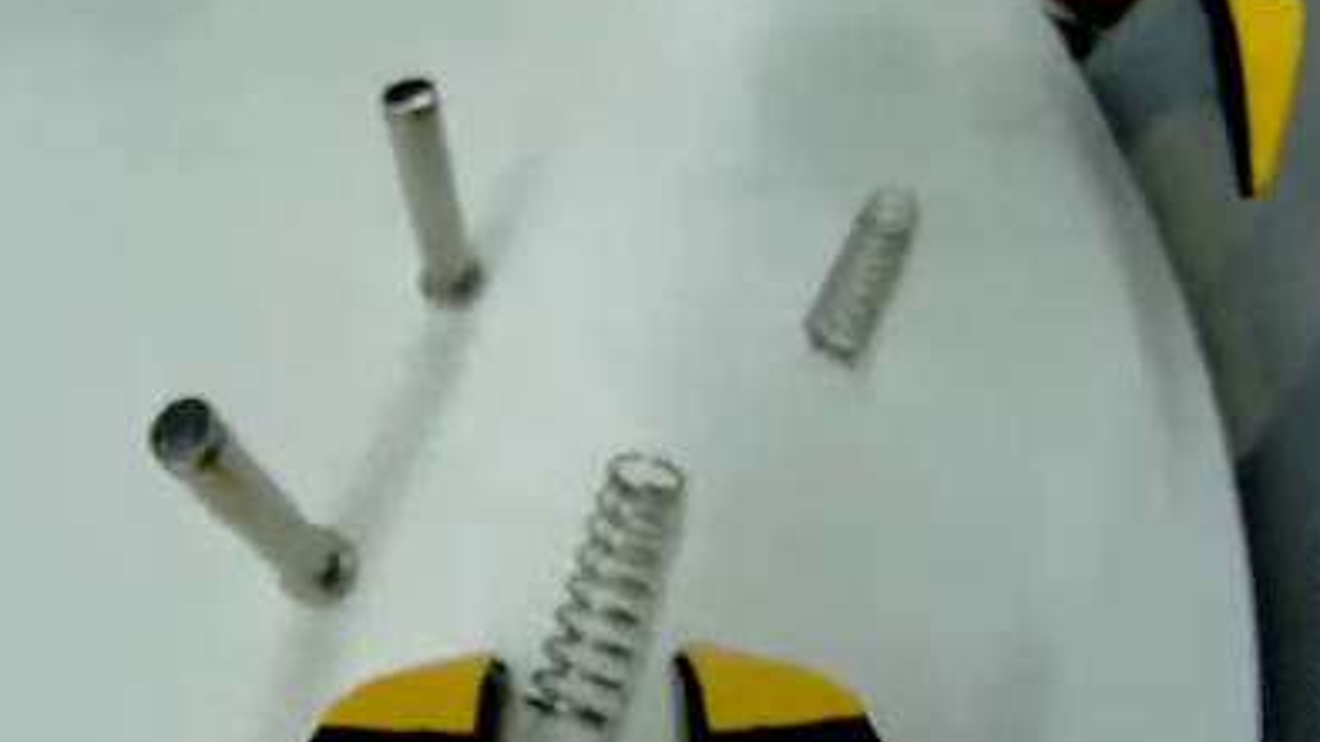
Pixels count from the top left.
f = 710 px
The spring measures 2 centimeters across.
